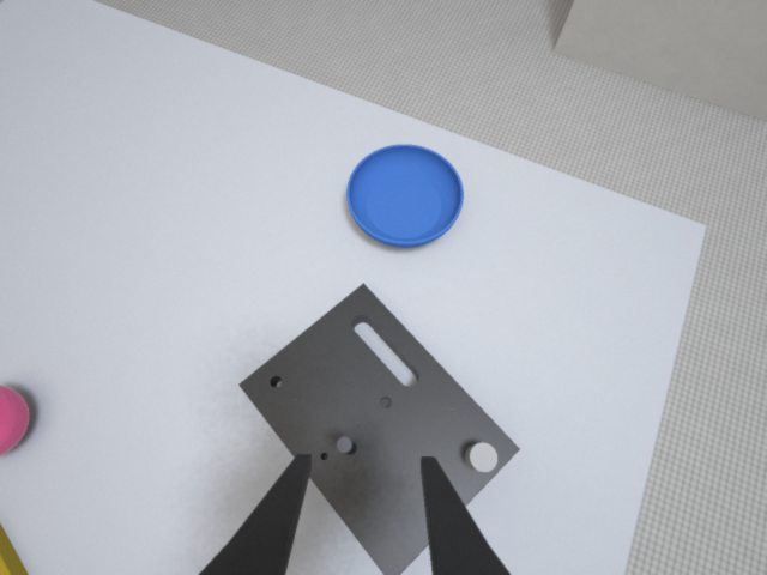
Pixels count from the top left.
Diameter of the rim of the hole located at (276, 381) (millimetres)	8
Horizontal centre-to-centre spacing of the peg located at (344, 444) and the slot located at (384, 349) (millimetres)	71
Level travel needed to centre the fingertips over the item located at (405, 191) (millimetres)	212
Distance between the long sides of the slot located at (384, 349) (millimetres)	14
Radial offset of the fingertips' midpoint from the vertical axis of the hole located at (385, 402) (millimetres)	41
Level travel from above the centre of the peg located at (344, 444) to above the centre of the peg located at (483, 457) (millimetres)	86
